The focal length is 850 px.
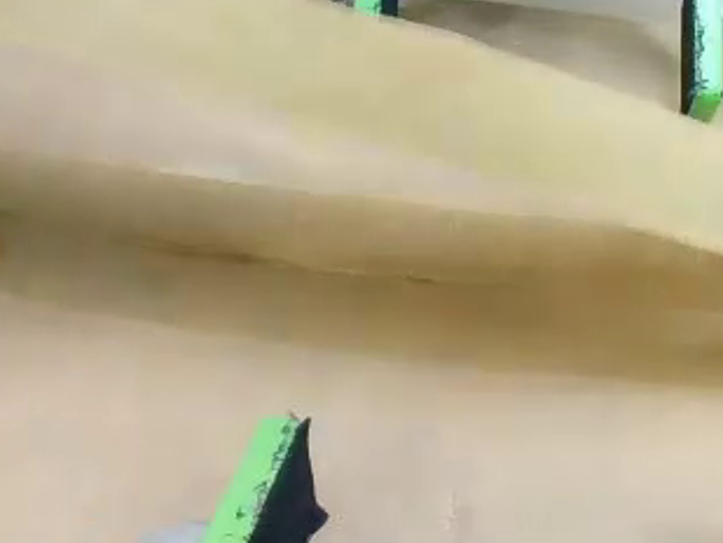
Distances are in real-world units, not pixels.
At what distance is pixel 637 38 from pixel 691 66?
49 millimetres

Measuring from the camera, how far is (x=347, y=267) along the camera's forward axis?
194 mm

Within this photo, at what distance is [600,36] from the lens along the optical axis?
0.842 feet

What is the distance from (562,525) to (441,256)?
2.78 inches

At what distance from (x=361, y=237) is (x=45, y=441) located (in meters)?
0.09

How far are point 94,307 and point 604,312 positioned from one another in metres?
0.12

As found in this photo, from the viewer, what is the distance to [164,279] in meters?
0.19

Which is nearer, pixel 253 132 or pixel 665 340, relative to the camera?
pixel 665 340

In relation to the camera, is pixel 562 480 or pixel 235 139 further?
pixel 235 139

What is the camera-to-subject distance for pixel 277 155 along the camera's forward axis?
8.72 inches

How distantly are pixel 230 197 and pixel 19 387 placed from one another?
70mm

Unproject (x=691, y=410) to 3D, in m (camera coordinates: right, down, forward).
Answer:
(0.067, 0.029, 0.163)

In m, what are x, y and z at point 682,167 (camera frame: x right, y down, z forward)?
(0.068, -0.022, 0.171)

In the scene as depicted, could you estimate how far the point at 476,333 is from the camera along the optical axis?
18.1 centimetres

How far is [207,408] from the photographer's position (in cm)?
17.0

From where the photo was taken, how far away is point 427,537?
14.8cm

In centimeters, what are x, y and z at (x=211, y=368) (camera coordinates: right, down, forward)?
(-3.2, 2.0, 17.7)

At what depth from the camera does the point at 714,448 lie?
6.18 inches

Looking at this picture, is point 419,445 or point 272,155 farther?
point 272,155

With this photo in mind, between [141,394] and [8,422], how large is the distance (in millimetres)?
30

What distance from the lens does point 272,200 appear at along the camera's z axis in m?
0.21
